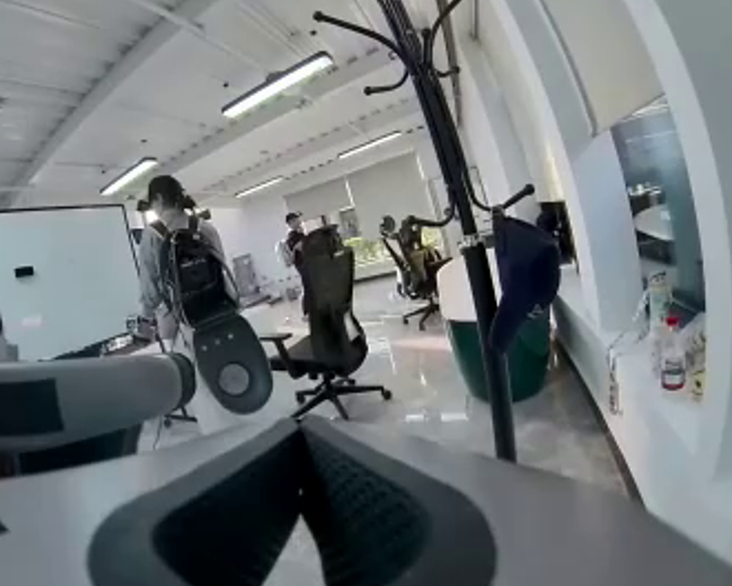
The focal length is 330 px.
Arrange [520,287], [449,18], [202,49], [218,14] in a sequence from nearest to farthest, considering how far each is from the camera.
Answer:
[520,287], [218,14], [202,49], [449,18]

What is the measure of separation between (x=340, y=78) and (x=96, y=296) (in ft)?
10.64

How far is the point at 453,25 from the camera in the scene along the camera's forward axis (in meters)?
2.52

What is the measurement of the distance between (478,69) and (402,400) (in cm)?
287.2

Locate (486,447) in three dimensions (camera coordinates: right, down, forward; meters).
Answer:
(0.573, 0.713, 1.515)

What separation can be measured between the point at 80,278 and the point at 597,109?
2748 millimetres

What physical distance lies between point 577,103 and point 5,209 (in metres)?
2.91

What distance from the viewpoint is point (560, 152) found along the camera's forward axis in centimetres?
126.2

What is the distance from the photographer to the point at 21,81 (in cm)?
141.8

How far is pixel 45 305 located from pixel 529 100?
10.799ft

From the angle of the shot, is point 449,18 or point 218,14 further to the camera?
point 449,18

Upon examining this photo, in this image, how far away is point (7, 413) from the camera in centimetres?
7.1

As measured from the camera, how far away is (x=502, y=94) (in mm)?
2644

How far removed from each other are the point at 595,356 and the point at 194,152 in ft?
15.40

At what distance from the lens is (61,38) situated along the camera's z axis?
130.7cm

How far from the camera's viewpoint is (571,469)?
1.21 metres

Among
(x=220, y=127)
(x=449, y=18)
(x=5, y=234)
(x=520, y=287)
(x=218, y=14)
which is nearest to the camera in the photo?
(x=520, y=287)

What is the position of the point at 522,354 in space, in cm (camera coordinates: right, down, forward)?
(79.6, 31.3, 168.7)

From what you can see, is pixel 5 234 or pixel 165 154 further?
pixel 165 154

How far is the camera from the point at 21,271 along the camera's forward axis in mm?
1273

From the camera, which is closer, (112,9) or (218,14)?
(112,9)

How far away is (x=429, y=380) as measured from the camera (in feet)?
7.43

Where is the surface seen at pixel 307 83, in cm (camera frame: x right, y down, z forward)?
(-60.0, -239.6, 335.7)
